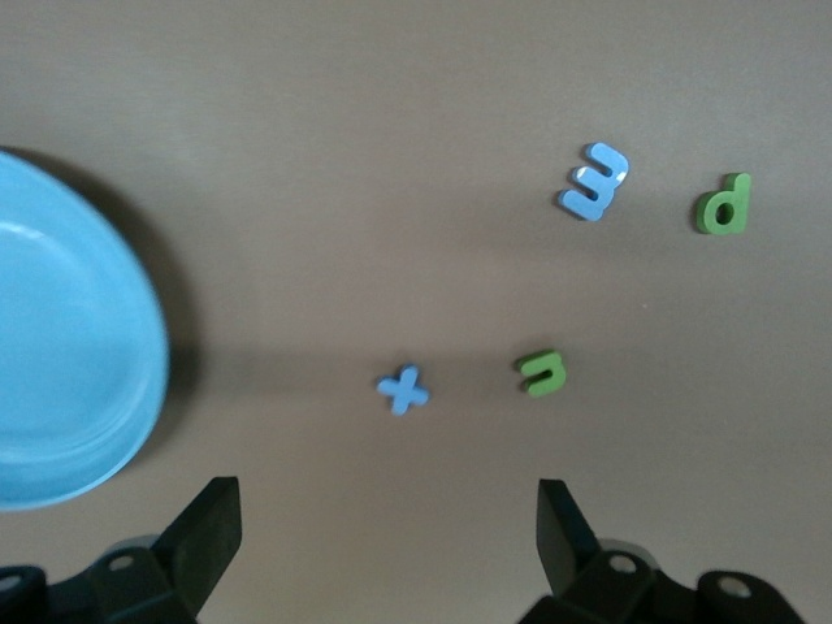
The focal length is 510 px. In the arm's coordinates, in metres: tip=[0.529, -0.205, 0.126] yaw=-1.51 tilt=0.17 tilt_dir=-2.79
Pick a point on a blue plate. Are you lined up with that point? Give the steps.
Blue plate: pixel (82, 325)
Spot straight below the gripper: (390, 367)
Offset right in the image ≈ -0.167 m
Offset up in the image ≈ 0.033 m
Image right, in the arm's axes = (cos(yaw), sin(yaw)) = (cos(-1.51), sin(-1.51)) = (0.061, -0.998)
Image up, in the arm's axes = (-sin(yaw), cos(yaw)) = (0.998, 0.061)
Move = offset right * image right + offset up * image up = -0.167 * (0.061, -0.998) + 0.033 * (0.998, 0.061) = (0.023, 0.169) m
Target = tip + move = (0.529, -0.205) + (0.023, 0.169) = (0.552, -0.036) m
Length of the move = sqrt(0.023^2 + 0.169^2) = 0.171 m
Lined up (within 0.02 m)? 0.171 >= 0.02, so no
